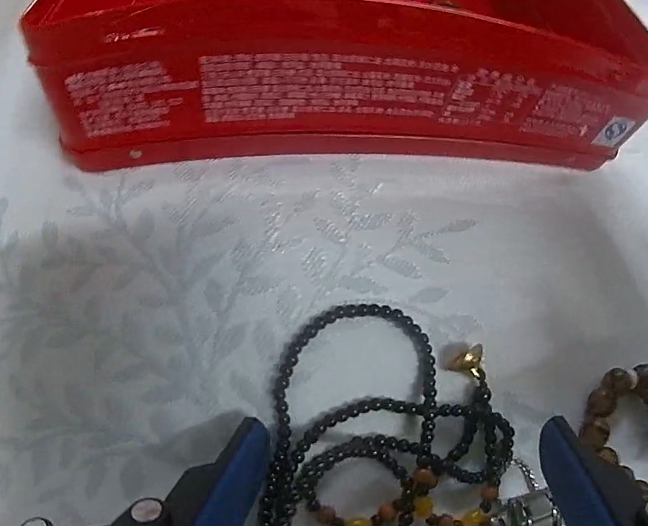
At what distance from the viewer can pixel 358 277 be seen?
141mm

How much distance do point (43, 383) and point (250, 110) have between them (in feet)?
0.360

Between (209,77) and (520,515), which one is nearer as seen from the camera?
(520,515)

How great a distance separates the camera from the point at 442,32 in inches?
4.43

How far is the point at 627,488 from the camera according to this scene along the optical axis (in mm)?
64

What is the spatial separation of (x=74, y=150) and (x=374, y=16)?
4.39 inches

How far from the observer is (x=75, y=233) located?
0.449 ft

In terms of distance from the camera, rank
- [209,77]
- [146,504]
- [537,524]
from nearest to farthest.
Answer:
[146,504] → [537,524] → [209,77]

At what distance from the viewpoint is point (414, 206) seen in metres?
0.156

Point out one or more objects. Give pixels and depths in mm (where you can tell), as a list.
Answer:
- black bead necklace (376,417)
- red tin box (334,93): 134 mm

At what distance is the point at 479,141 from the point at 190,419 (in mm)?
143

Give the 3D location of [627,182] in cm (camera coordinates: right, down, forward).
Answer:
(15.4, -4.7, 18.3)

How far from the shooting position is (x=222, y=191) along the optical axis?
0.149 m

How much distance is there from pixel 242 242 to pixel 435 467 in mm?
93

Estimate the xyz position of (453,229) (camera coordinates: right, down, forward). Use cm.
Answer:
(4.7, -1.3, 15.3)

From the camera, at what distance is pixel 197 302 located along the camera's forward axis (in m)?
0.131

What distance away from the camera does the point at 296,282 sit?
0.451 ft

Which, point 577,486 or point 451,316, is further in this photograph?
point 451,316
